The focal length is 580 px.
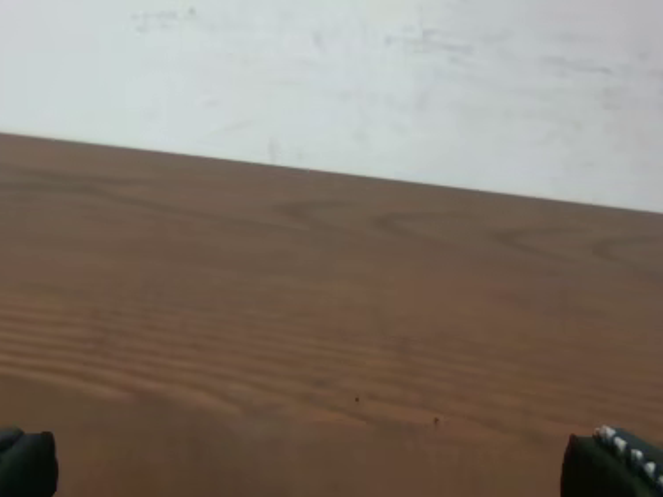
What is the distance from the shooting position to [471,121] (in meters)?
0.576

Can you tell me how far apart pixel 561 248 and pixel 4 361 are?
0.451 m

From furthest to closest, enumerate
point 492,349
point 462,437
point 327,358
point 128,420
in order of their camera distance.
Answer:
point 492,349, point 327,358, point 462,437, point 128,420

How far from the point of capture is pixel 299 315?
39.3cm

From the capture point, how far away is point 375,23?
0.535 metres

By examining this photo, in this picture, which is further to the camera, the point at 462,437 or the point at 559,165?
the point at 559,165

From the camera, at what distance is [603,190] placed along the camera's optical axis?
0.609 m

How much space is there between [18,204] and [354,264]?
0.284m

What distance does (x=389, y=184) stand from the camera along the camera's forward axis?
0.600 metres

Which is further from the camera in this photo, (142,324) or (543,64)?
(543,64)

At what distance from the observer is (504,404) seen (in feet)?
1.135

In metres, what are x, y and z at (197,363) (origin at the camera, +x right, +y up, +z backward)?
(-0.081, -0.069, -0.341)

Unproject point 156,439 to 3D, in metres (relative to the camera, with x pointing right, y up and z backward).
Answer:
(-0.090, -0.098, -0.289)

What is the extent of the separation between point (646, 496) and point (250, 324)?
319 millimetres

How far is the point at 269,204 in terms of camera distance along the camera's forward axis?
1.731 feet

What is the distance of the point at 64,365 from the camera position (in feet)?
1.066

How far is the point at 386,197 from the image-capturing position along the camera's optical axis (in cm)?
57.4

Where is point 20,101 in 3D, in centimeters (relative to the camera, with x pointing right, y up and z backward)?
(-31.6, 14.9, -57.3)

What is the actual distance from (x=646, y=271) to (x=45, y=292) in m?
0.484

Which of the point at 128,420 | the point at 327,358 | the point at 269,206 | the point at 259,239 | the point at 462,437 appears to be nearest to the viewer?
the point at 128,420

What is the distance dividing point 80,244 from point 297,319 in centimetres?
18.1

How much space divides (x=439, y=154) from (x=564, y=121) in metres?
0.125

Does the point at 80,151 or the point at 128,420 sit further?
the point at 80,151
